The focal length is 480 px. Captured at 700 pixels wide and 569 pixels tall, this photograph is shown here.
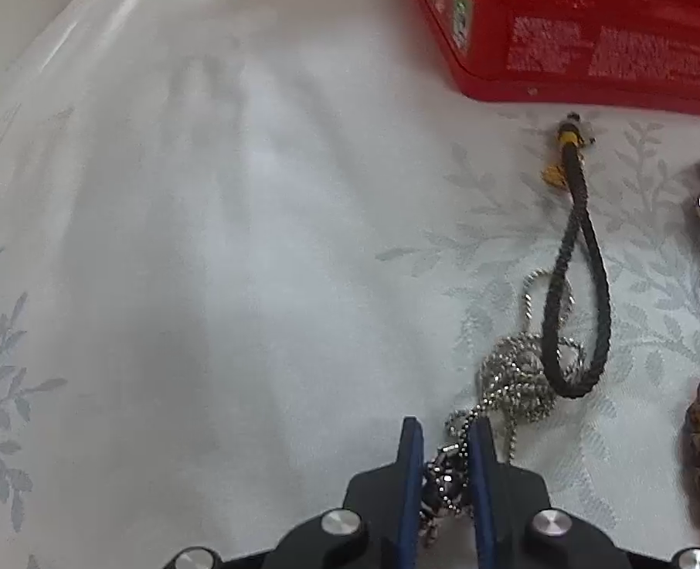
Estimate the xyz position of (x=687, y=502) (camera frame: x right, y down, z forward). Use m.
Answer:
(0.100, 0.066, 0.106)

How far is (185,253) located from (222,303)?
30 millimetres

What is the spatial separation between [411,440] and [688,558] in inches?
2.67

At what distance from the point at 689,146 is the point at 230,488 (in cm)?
26.1

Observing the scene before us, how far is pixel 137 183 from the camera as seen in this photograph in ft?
0.66

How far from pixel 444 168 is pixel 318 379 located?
0.10m

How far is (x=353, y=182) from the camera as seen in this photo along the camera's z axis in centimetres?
18.8

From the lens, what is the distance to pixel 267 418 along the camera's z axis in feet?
0.45

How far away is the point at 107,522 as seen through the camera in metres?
0.12

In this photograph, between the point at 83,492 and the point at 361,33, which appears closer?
the point at 83,492

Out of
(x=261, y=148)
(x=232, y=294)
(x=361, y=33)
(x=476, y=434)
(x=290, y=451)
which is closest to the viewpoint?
(x=476, y=434)

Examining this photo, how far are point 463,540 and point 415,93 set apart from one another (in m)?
0.20

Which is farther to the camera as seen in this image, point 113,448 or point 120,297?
point 120,297

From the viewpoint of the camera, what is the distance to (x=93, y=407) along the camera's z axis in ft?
0.47

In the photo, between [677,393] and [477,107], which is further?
[477,107]

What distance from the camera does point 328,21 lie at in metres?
0.28

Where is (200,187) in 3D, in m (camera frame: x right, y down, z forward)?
(-0.065, -0.041, 0.194)

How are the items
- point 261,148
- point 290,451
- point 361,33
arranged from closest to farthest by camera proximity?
point 290,451 < point 261,148 < point 361,33

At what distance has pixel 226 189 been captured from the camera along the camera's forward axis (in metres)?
0.19

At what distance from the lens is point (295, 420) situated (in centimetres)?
13.6

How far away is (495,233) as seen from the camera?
0.551 feet

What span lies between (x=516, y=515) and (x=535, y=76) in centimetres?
19.9

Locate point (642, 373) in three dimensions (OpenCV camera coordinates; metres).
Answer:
(0.095, 0.029, 0.132)
